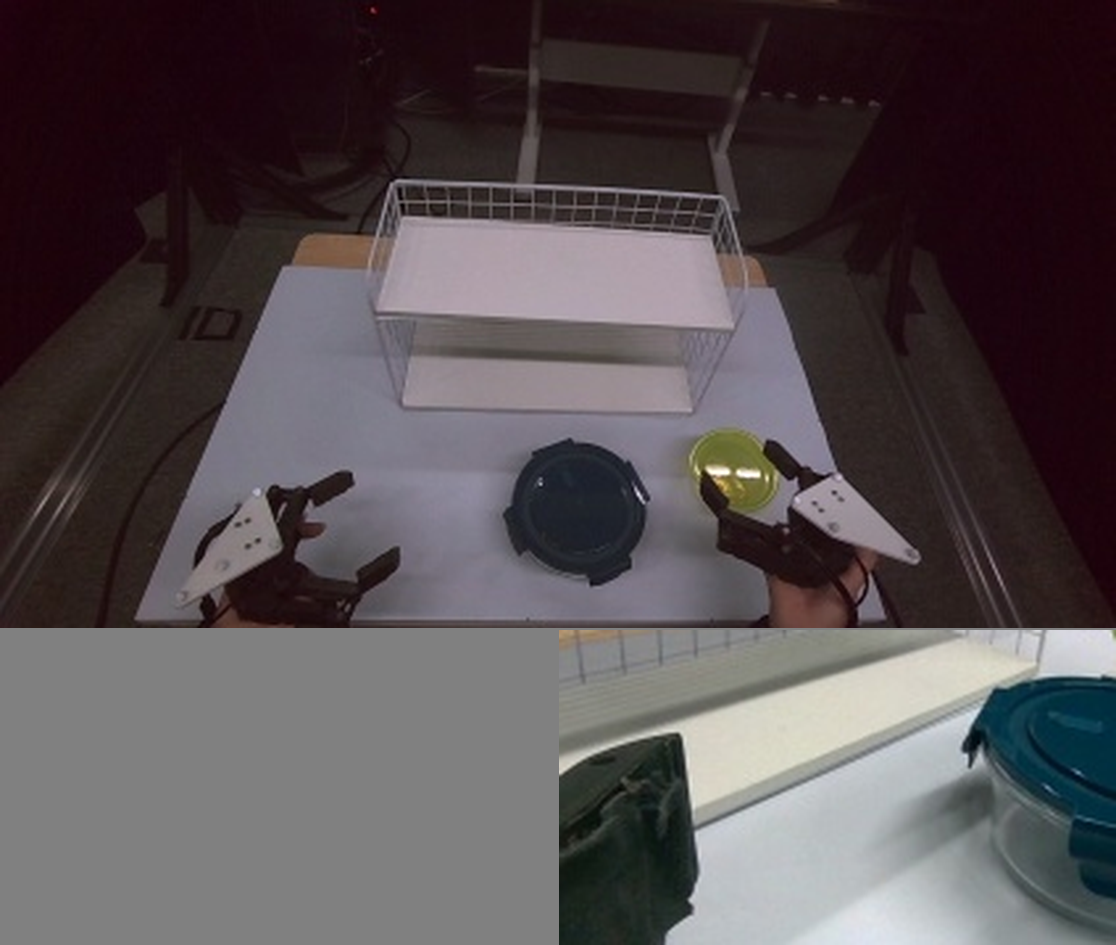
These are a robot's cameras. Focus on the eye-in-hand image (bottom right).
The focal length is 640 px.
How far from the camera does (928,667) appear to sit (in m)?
0.468

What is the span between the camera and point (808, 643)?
0.493 m

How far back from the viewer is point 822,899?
0.283 m

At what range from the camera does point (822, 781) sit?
359 millimetres

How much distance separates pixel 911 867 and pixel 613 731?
180 mm

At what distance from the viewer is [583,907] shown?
0.241ft

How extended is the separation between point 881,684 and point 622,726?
0.164 meters

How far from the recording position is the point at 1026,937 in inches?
10.41

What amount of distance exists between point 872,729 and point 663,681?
0.140 meters

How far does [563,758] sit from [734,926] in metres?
0.138

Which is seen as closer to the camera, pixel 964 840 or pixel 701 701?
pixel 964 840

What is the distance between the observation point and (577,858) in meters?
0.072

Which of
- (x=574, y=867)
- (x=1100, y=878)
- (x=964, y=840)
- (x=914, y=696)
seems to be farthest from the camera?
(x=914, y=696)

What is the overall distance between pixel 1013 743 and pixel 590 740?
22.3 centimetres

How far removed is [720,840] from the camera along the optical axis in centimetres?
31.4

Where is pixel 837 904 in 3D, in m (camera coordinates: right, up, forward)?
(0.001, -0.050, 0.281)

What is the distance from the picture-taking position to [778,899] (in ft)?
0.927

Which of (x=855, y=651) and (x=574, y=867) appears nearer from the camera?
(x=574, y=867)

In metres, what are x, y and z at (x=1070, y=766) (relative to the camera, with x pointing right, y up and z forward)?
(0.093, 0.008, 0.245)

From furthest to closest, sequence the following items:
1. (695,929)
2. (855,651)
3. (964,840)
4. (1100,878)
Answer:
(855,651) → (964,840) → (695,929) → (1100,878)

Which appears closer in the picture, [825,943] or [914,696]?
[825,943]

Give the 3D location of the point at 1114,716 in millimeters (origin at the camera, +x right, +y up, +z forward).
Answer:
(132, 33, 287)

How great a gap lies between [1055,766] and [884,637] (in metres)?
0.291
